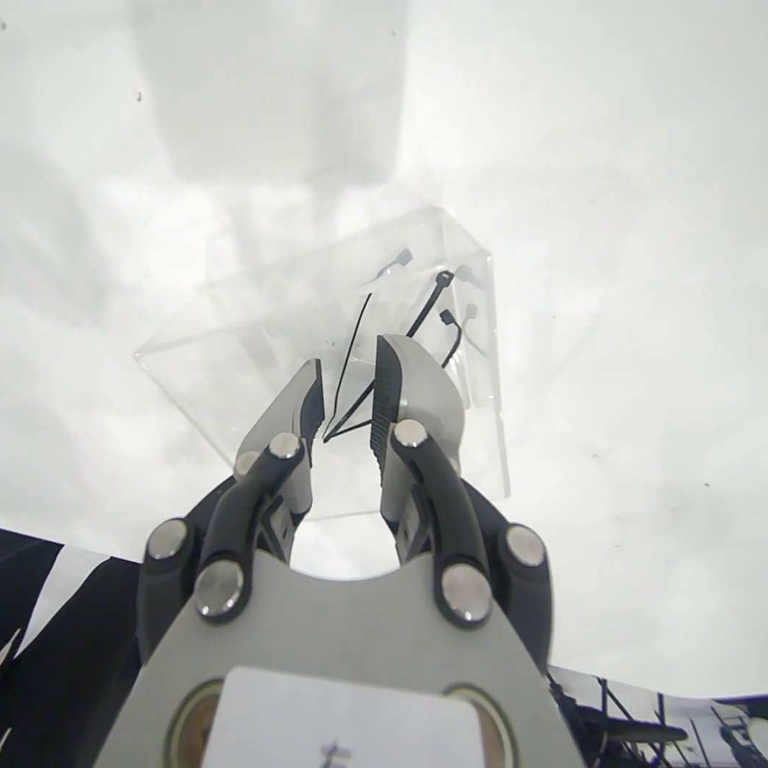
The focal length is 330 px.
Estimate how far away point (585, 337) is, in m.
0.122
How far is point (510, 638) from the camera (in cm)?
5.4
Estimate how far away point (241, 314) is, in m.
0.124
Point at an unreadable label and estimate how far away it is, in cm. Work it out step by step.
Pixel: (334, 719)
Edge pixels: (214, 717), (480, 717)
Apparent size = 480 - 214 = 266 px
Physical size: about 3.8 cm
Depth = focal length * physical size / apparent size = 330 * 3.8 / 266 = 4.7 cm
